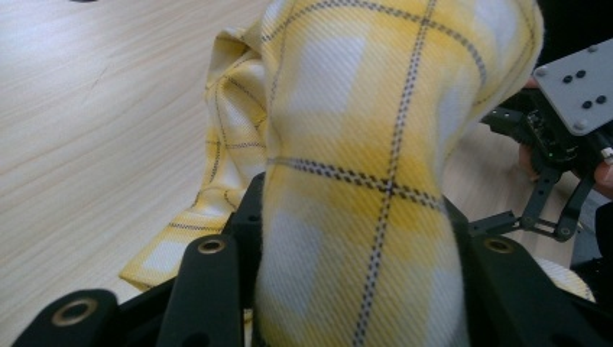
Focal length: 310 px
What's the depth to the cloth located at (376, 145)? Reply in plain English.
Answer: Measured from the camera, the cloth located at (376, 145) is 0.059 metres away.
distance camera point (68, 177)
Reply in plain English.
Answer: From the lens, point (68, 177) is about 0.207 metres away.
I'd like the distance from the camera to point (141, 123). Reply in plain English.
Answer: The distance between the camera and point (141, 123) comes out to 0.241 metres.
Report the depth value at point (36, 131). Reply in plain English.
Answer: The depth of point (36, 131) is 0.217 metres.
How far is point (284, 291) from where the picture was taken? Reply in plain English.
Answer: The depth of point (284, 291) is 0.063 metres.
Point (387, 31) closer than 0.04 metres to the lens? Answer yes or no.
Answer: No
